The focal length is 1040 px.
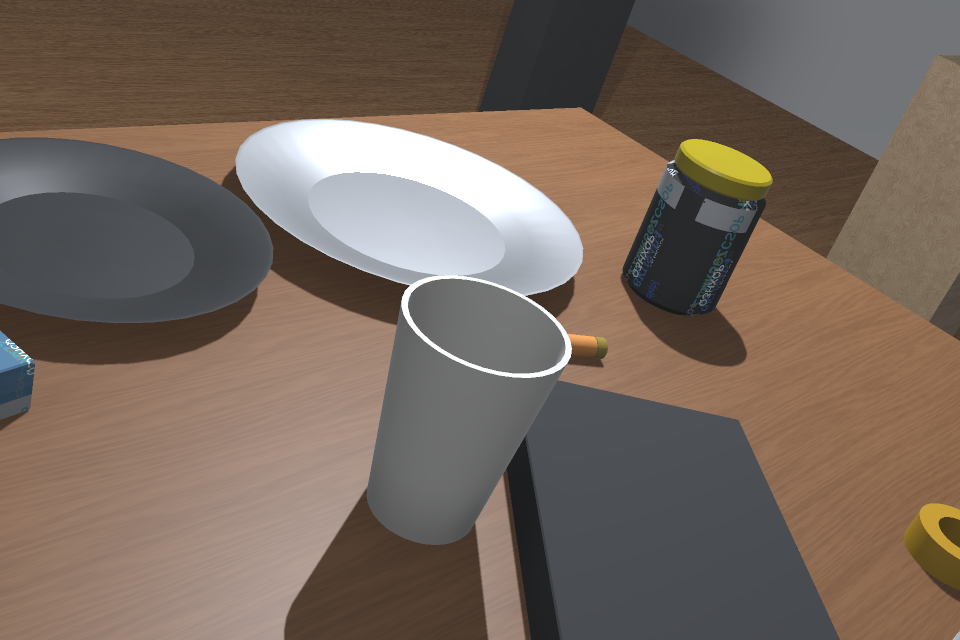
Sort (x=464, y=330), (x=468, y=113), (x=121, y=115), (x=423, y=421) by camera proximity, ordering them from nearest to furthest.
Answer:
1. (x=423, y=421)
2. (x=464, y=330)
3. (x=468, y=113)
4. (x=121, y=115)

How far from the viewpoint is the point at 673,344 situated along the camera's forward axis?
0.755 meters

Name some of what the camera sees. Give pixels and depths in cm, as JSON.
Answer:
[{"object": "jar", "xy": [696, 227], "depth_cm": 75.7}, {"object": "cup", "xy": [458, 402], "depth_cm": 44.6}]

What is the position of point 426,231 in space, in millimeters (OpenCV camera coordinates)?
(-40, -66, 778)

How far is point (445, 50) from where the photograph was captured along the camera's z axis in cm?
415.9

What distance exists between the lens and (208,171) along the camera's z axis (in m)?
0.760

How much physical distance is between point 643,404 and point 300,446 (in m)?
0.205

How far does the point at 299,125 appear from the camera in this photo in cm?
82.7

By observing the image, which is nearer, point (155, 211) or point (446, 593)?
point (446, 593)

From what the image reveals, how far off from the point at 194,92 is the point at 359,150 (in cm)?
236.5

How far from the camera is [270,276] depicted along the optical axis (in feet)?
2.177

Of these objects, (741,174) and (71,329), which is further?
(741,174)

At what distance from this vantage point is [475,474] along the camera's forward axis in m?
0.475

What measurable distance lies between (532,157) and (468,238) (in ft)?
0.753

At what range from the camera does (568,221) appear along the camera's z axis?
826mm

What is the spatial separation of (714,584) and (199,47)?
3.198 m

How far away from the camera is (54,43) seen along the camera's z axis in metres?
3.022

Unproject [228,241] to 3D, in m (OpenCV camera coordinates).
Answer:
(-0.160, -0.050, 0.661)
